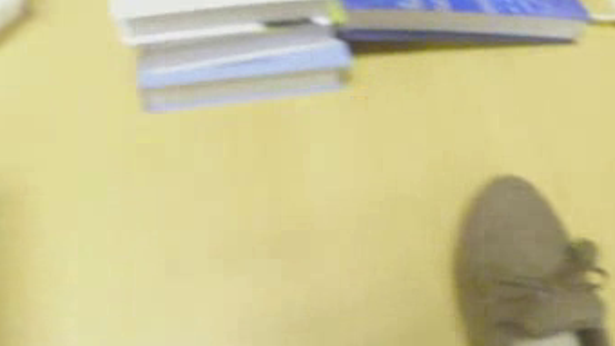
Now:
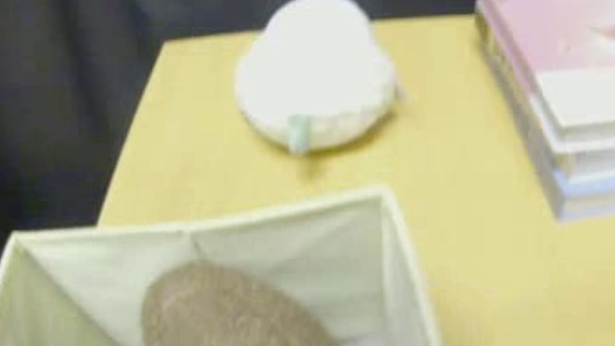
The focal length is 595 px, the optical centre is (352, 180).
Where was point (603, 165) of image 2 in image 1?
[185, 57]
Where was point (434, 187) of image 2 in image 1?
[40, 85]
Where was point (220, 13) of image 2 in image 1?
out of view
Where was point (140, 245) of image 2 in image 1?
out of view
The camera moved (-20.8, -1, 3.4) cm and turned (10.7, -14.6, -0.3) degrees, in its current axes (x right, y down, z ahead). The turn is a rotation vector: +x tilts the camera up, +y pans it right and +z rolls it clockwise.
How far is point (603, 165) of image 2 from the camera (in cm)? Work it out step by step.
Match in image 1: (185, 57)
Lens distortion: too large to triangulate
Depth: about 42.6 cm
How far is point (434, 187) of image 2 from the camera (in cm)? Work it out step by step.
Match in image 1: (40, 85)
Lens distortion: too large to triangulate
Depth: about 48.9 cm
